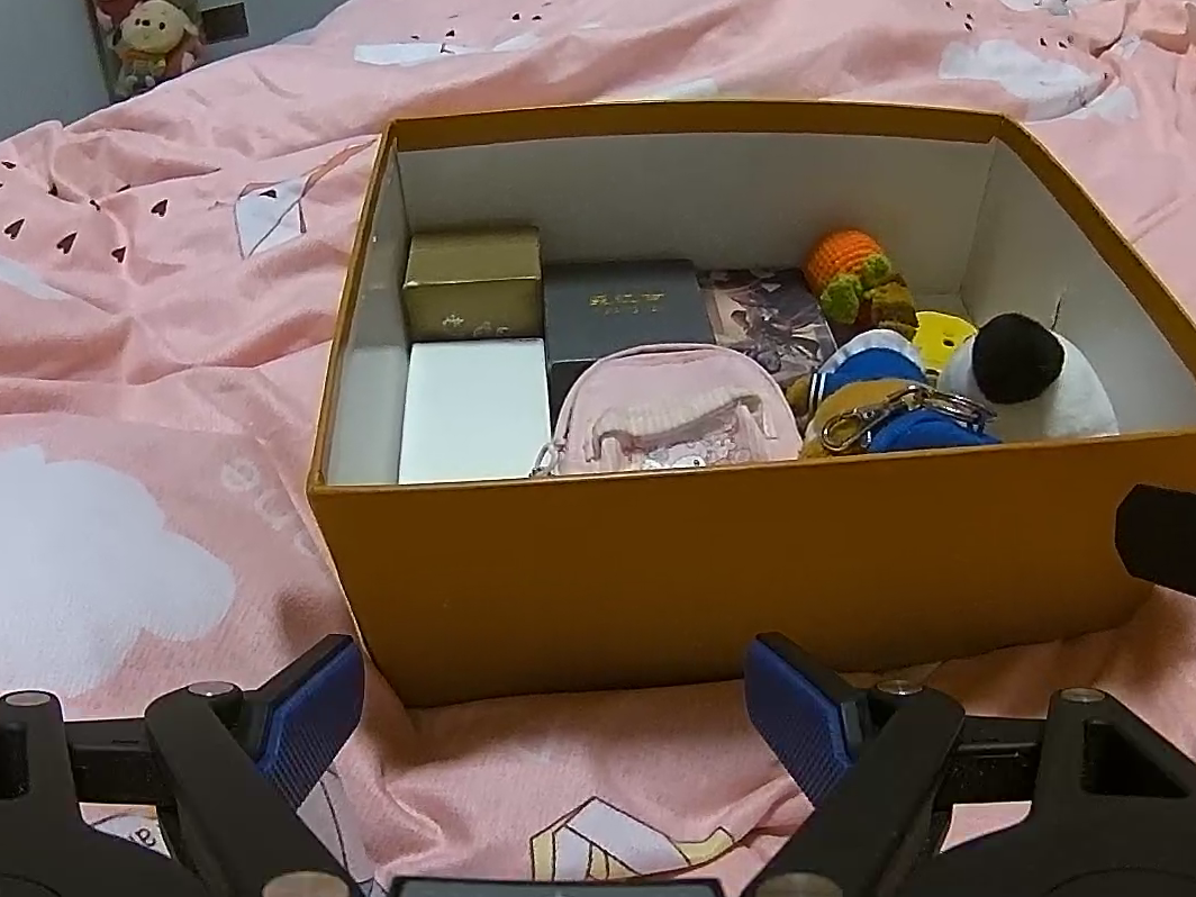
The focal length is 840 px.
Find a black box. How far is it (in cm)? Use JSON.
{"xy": [622, 311], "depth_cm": 36.8}
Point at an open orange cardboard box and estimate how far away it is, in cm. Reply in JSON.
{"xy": [731, 577], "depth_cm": 22.8}
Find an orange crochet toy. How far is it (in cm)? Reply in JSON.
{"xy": [850, 266], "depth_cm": 37.0}
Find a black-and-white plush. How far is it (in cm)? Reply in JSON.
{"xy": [1030, 372], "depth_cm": 26.5}
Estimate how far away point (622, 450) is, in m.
0.284
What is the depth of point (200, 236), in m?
0.463
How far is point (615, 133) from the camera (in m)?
0.353
